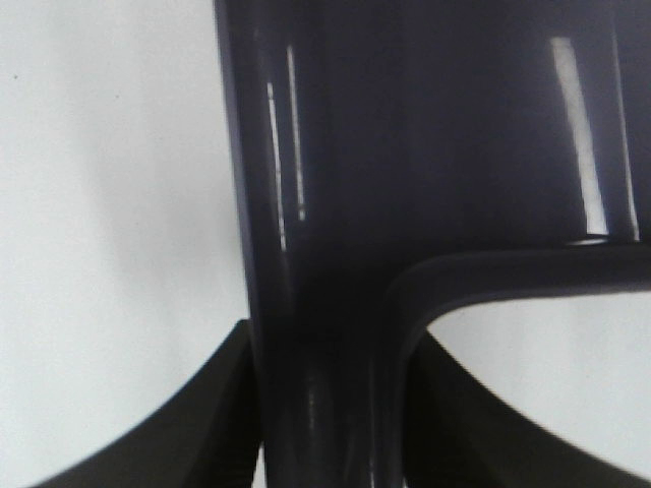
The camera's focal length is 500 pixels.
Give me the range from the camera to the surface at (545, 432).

7.4 centimeters

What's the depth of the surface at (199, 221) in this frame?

17.2 centimeters

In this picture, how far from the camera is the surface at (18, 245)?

17.6 centimeters

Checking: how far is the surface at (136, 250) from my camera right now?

17.6 centimeters

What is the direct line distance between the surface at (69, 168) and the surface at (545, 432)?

15.7 centimeters

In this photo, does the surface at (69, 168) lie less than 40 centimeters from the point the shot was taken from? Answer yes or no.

Yes

